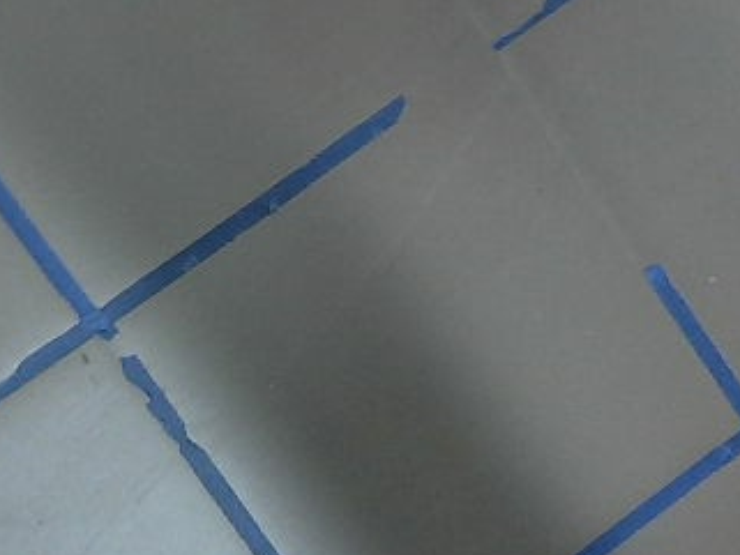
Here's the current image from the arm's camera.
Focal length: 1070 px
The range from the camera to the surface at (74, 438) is 0.507 m.
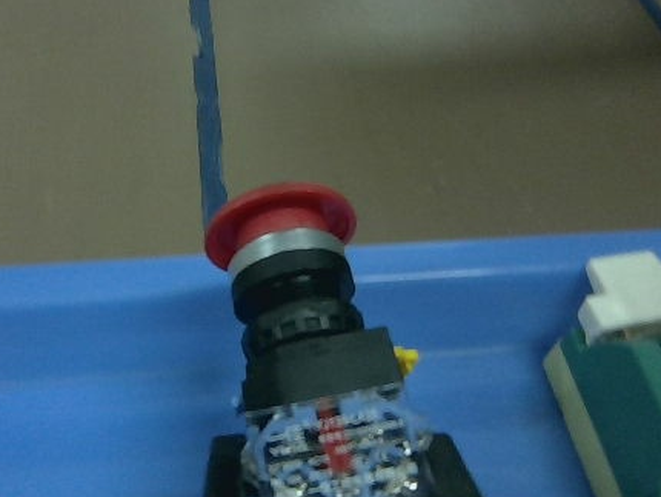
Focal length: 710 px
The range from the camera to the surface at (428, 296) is 0.231 m.
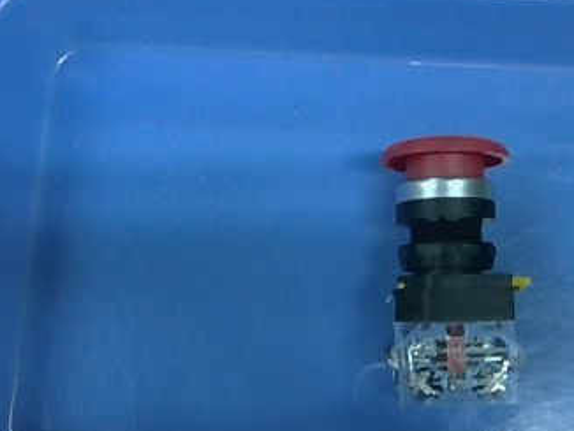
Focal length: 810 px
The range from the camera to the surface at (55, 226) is 0.254 m.
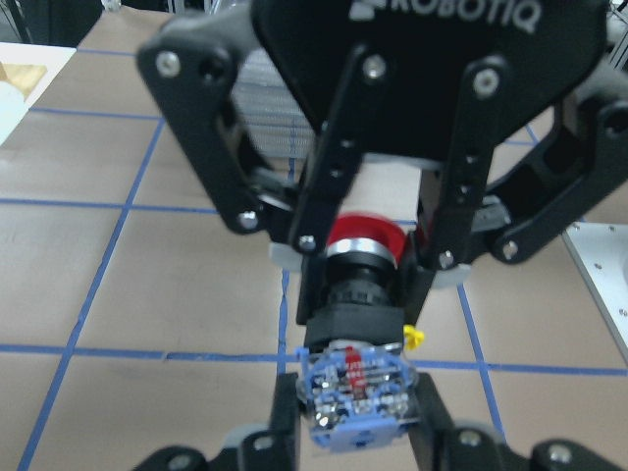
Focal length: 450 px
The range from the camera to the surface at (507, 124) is 0.115 m.
